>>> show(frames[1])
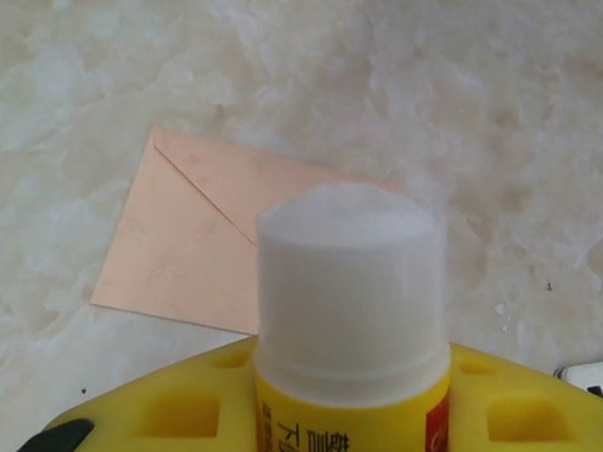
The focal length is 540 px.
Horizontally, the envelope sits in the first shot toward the left.
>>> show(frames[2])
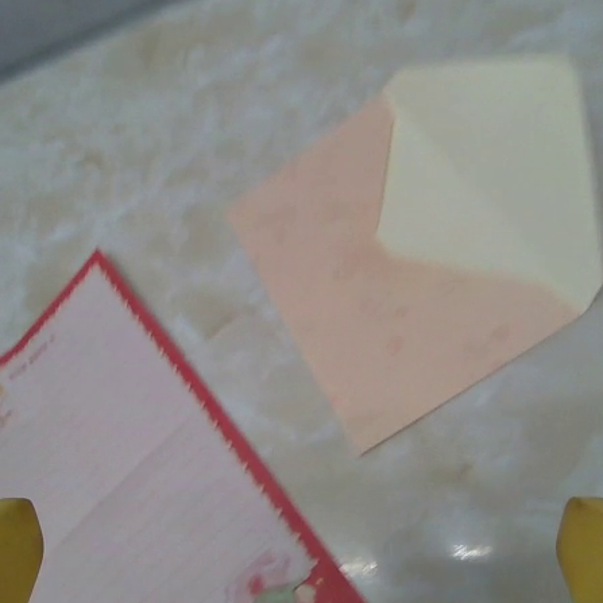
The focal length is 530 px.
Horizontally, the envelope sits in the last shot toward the right.
